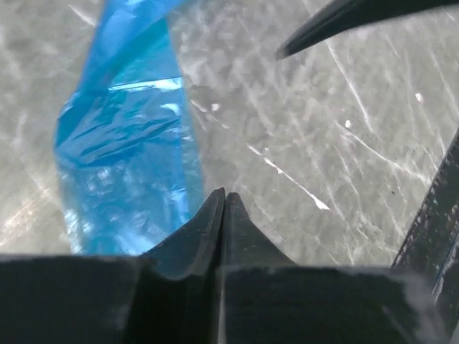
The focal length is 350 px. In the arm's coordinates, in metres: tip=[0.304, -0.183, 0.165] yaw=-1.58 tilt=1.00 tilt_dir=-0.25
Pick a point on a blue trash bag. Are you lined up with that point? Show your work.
Blue trash bag: pixel (127, 151)
Spot straight below the gripper: (171, 191)
Error right in the image ≈ -0.036 m
Error up in the image ≈ 0.031 m
Image right, in the arm's axes = (cos(yaw), sin(yaw)) = (cos(-1.58), sin(-1.58)) = (-0.009, -1.000)
Image up, in the arm's axes = (-sin(yaw), cos(yaw)) = (1.000, -0.009)
Move = error right × image right + error up × image up = -0.036 × (-0.009, -1.000) + 0.031 × (1.000, -0.009) = (0.031, 0.036) m
Goal = tip + move = (0.304, -0.183) + (0.031, 0.036) = (0.335, -0.147) m
Distance to move = √(0.031² + 0.036²) = 0.048 m
Lined up (within 0.02 m)? 0.048 ≥ 0.02, so no
